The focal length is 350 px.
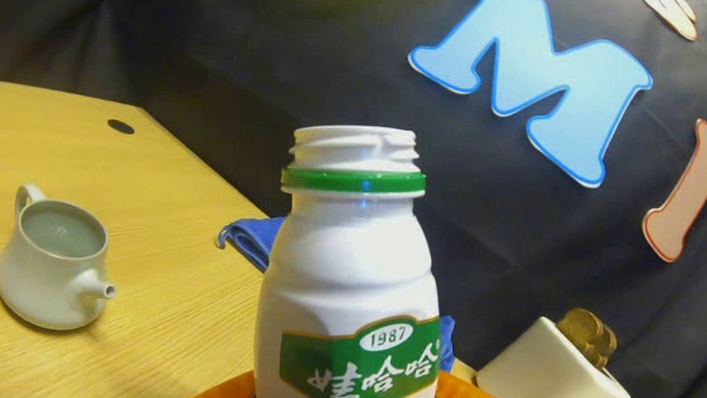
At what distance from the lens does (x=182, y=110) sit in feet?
1.903

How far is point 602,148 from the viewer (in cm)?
41.1

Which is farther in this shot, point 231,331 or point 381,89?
point 381,89

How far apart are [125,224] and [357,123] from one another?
34.9 centimetres

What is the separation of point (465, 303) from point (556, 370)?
199mm

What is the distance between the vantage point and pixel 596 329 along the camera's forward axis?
1.022ft

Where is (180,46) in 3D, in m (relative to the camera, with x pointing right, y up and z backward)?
(-0.346, 0.365, -0.563)

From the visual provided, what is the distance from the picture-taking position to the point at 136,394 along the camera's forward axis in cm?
15.2

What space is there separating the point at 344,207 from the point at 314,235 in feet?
0.035

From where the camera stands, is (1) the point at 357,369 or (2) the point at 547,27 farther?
(2) the point at 547,27

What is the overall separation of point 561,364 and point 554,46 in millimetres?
515

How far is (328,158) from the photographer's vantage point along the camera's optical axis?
85 mm

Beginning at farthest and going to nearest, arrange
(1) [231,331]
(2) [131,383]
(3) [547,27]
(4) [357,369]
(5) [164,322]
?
1. (3) [547,27]
2. (1) [231,331]
3. (5) [164,322]
4. (2) [131,383]
5. (4) [357,369]

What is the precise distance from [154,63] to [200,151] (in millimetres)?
255

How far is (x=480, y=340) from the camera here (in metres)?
0.477

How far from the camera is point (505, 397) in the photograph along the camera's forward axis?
1.091ft

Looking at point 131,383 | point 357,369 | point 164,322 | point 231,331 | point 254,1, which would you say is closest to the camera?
point 357,369

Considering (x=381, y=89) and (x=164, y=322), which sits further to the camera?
(x=381, y=89)

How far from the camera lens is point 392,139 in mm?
85

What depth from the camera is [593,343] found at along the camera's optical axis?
1.010ft

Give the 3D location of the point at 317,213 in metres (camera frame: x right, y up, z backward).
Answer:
(-0.009, -0.004, -0.084)

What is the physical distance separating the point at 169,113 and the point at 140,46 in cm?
19.4

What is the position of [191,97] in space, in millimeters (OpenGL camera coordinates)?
(-307, 229, -572)
